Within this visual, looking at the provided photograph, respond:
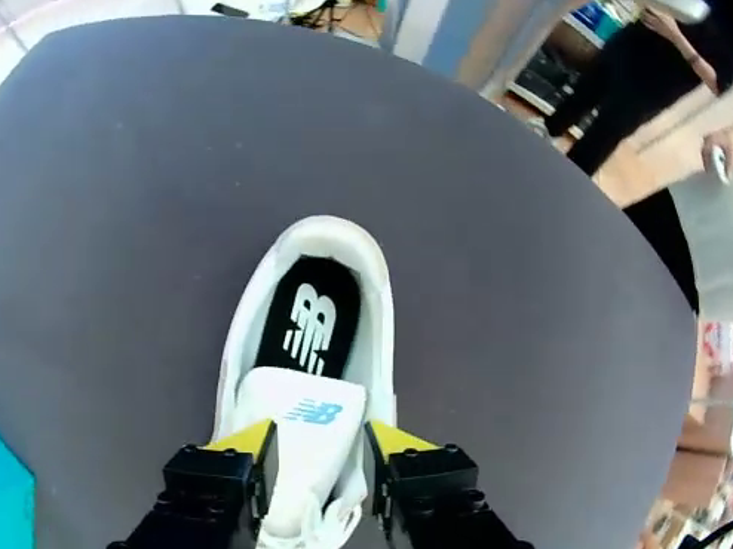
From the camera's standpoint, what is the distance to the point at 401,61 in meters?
0.336

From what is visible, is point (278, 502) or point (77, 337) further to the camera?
point (77, 337)

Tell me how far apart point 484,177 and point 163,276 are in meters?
0.326

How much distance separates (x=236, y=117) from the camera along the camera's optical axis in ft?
0.886

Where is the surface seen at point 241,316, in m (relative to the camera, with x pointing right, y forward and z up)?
(-0.065, 0.152, -0.021)

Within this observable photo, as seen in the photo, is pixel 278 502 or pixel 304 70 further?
pixel 304 70

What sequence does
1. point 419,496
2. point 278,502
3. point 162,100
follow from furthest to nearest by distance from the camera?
point 162,100
point 278,502
point 419,496

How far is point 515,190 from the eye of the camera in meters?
0.319

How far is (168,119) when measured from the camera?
255 millimetres

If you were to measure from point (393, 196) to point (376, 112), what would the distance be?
4.13 inches

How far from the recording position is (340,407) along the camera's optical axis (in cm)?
14.2

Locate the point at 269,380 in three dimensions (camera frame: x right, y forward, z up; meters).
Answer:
(-0.045, 0.137, -0.050)

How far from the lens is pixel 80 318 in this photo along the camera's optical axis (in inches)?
7.58

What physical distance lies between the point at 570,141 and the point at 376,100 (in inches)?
74.36

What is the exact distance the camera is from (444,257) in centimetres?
27.7

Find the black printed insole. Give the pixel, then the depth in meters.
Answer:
(318, 321), 0.200 meters

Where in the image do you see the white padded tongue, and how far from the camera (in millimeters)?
(313, 416), 138 millimeters

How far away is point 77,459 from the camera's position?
0.157 m

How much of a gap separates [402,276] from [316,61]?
0.273 m
